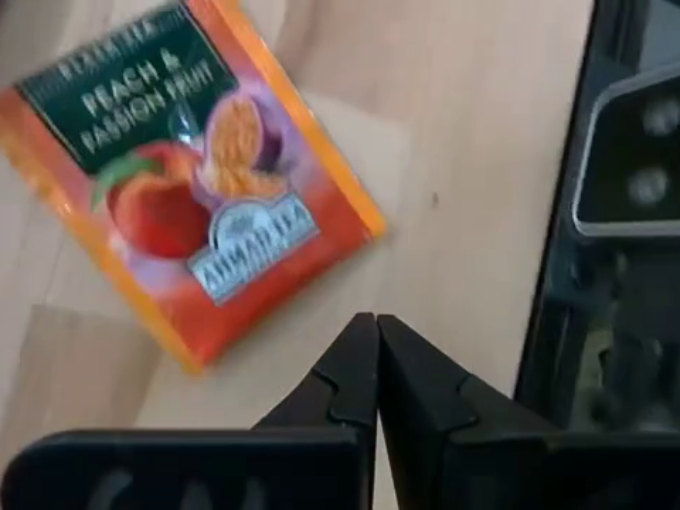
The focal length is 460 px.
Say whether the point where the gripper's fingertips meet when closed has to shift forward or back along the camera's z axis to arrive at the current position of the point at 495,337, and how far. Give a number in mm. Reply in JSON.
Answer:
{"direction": "forward", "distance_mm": 30}

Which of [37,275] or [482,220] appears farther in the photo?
[482,220]

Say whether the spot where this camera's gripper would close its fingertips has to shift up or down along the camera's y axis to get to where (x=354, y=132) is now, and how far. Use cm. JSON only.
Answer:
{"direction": "up", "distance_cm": 5.4}

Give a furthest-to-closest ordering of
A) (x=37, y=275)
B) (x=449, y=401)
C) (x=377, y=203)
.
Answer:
(x=377, y=203), (x=37, y=275), (x=449, y=401)

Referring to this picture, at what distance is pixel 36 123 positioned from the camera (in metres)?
0.106

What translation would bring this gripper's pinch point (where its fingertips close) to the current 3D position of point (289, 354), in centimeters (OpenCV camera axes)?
(-2.4, 0.7, 1.3)

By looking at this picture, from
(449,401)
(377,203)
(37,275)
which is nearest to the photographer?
(449,401)

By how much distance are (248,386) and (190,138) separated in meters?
0.065

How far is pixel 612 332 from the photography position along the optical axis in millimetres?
126

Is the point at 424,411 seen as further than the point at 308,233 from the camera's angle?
No

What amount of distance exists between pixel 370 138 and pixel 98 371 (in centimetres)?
9.3

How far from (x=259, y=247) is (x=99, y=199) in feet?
0.130

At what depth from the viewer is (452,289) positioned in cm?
13.6

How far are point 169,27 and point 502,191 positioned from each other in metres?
0.103

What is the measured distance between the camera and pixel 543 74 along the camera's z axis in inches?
5.74

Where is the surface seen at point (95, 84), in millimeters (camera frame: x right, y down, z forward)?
(-58, -41, 109)

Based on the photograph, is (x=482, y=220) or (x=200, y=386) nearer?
(x=200, y=386)

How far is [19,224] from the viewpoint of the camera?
0.105m

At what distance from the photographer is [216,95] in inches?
4.58

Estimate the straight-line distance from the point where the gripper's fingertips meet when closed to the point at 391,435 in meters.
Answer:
0.027

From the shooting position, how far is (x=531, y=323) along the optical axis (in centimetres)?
14.3

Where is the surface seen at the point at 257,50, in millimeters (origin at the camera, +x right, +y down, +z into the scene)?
(-22, -53, 120)

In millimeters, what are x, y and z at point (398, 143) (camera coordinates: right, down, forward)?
(17, -32, 132)

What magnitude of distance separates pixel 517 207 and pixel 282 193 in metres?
0.074

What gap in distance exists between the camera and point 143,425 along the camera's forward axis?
0.370 feet

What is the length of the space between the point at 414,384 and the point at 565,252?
0.297ft

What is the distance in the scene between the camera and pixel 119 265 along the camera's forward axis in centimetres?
11.0
